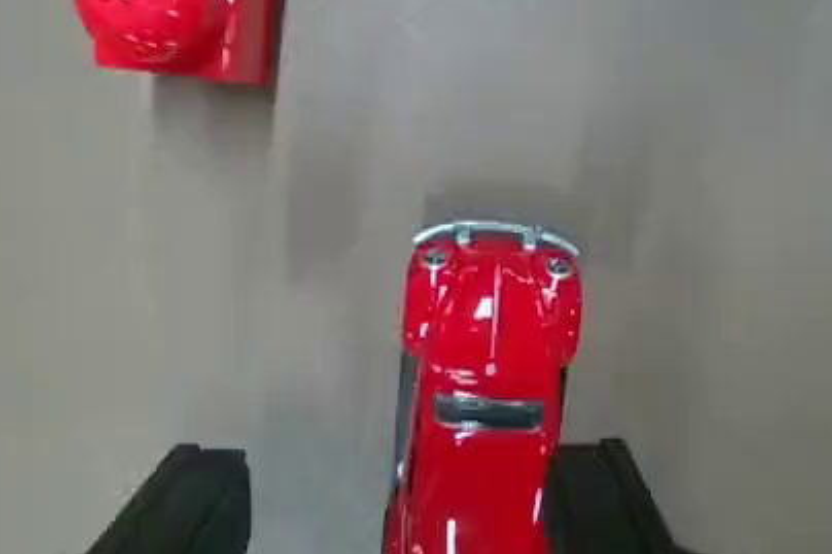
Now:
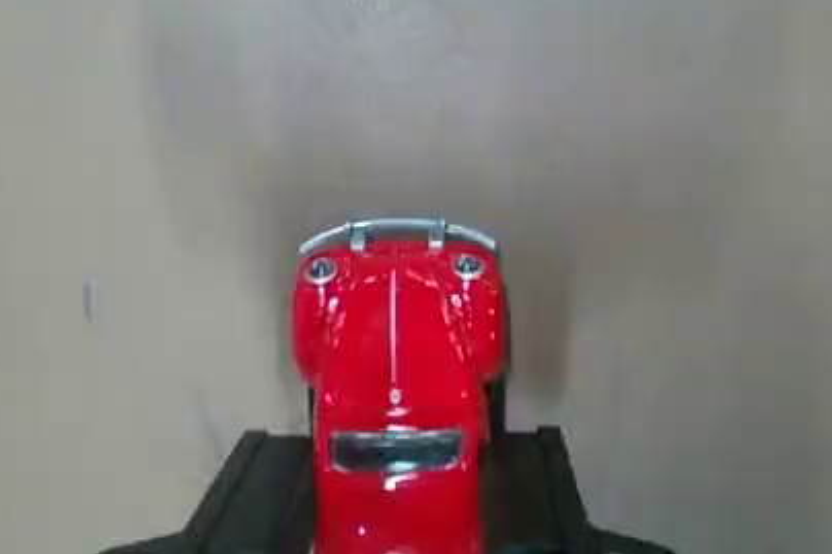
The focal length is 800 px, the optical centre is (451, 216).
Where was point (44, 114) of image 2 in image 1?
[153, 423]
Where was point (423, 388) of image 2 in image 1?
moved
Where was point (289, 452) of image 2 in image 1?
on the gripper
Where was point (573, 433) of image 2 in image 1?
out of view
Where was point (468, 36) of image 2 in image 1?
hidden
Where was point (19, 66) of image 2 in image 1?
[140, 384]
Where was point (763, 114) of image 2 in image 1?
[719, 525]
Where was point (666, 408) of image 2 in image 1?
out of view
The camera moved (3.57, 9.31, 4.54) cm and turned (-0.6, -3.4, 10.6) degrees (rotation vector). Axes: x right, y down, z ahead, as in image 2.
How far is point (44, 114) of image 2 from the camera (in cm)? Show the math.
Match in image 1: (153, 423)
Lens distortion: small
Without the rotation = (153, 423) rotated by (0.6, 3.4, -10.6) degrees = (248, 456)
Parallax in y = 456 - 114 = 342 px
Pixels from centre = 456 - 216 = 240 px
Depth = (focal length · move down - pixels from centre · move ahead) / parallax = (800 · 9.31 - 240 · 4.54) / 342 = (7448 - 1089.6) / 342 = 6358.4 / 342 = 18.6 cm
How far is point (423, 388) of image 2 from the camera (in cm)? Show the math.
Match in image 1: it moved, so can't triangulate
Depth ≈ 13.7 cm
